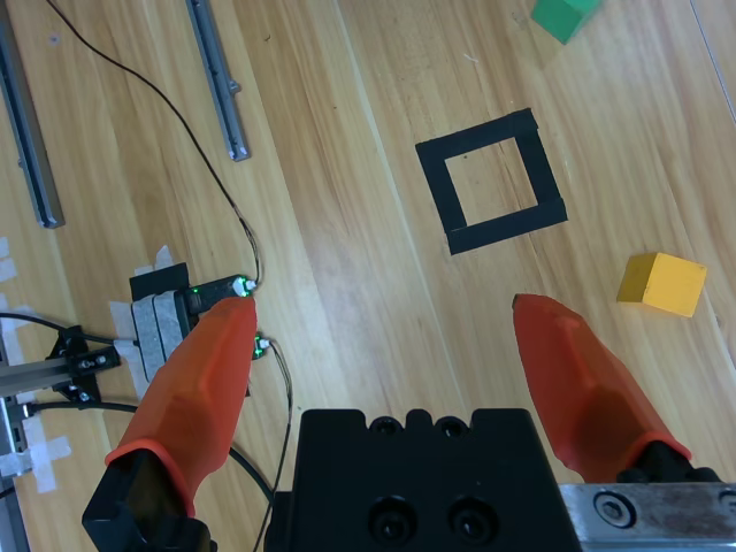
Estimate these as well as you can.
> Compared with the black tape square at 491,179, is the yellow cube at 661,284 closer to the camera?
Yes
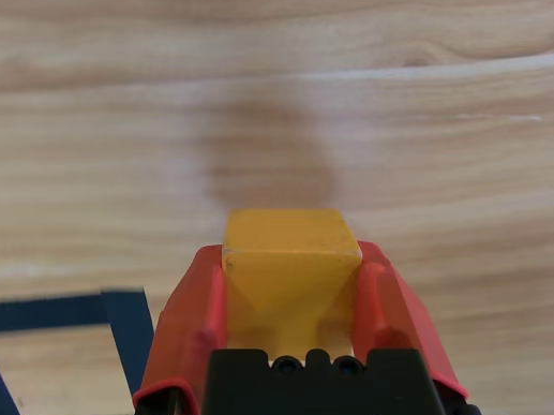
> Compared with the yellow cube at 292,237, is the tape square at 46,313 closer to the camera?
No
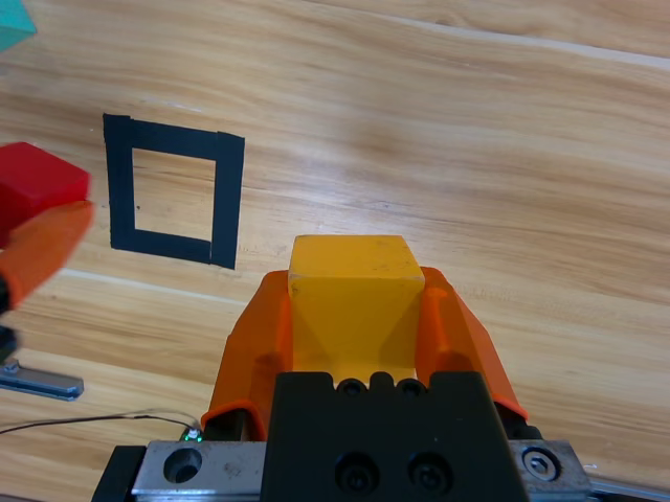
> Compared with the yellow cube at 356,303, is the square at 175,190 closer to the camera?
No
